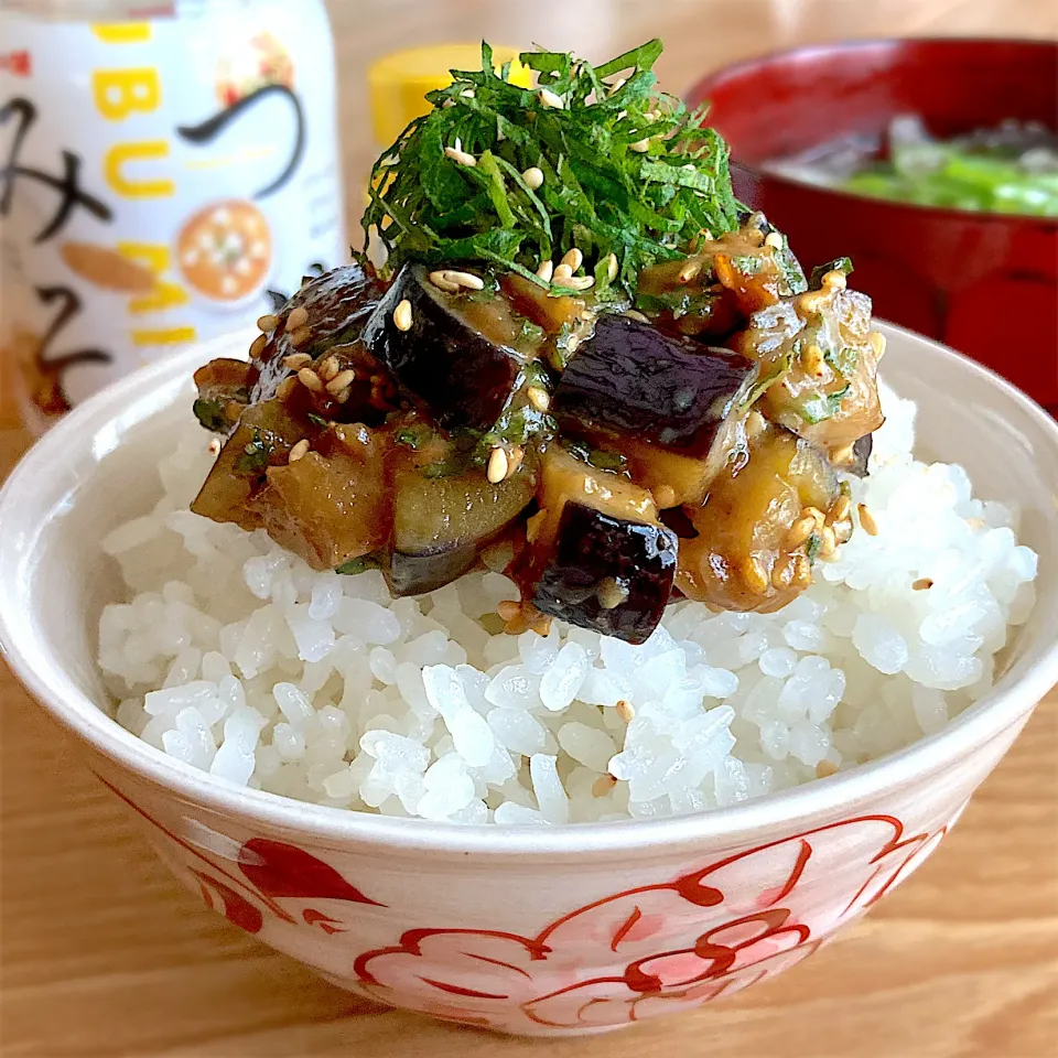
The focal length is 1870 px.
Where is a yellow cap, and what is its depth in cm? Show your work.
Pixel: (424, 77)
Edge pixels: (371, 104), (517, 49)
Size in pixels = sqrt((517 - 371)**2 + (104 - 49)**2) = 156 px
Physical size ~ 2.8 cm
Depth = focal length * physical size / size in pixels = 1870 * 2.8 / 156 = 33.6 cm
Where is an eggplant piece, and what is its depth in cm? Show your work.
Pixel: (652, 386)
Edge pixels: (560, 379), (747, 395)
Size in pixels = sqrt((747 - 560)**2 + (395 - 379)**2) = 188 px
Physical size ~ 2.0 cm
Depth = focal length * physical size / size in pixels = 1870 * 2.0 / 188 = 19.9 cm
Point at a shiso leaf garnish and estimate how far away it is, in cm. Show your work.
Pixel: (581, 159)
Edge pixels: (373, 185), (726, 159)
Size in pixels = sqrt((726 - 373)**2 + (185 - 159)**2) = 354 px
Physical size ~ 4.1 cm
Depth = focal length * physical size / size in pixels = 1870 * 4.1 / 354 = 21.7 cm
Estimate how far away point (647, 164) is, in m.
0.213
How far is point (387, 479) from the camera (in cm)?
20.3
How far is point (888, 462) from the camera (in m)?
0.236
